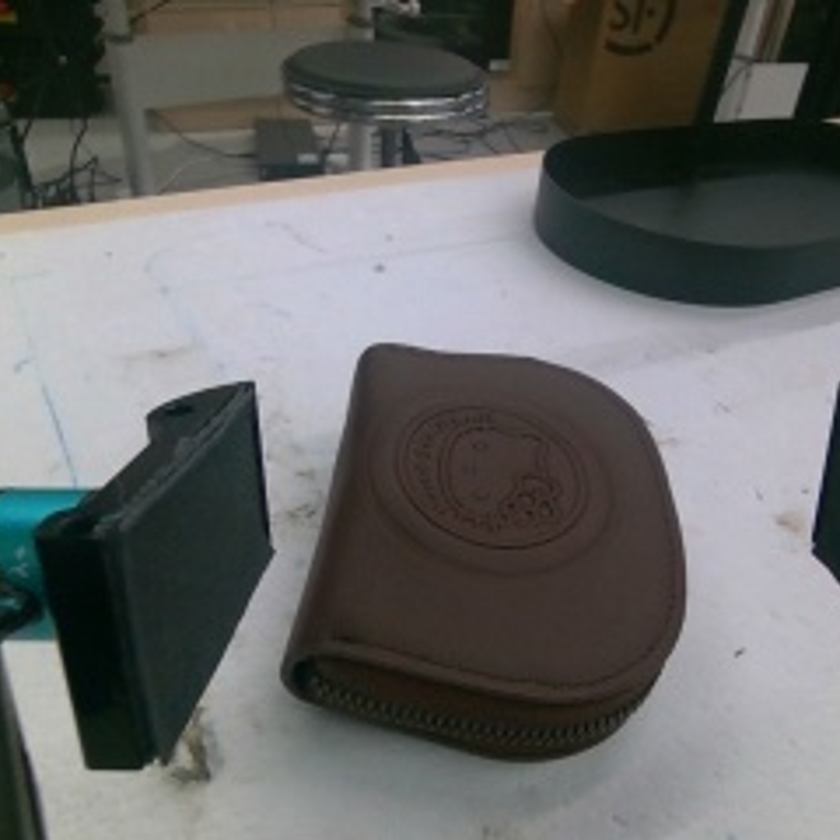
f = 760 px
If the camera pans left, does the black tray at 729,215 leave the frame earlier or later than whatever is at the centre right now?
earlier
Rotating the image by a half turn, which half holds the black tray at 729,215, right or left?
left
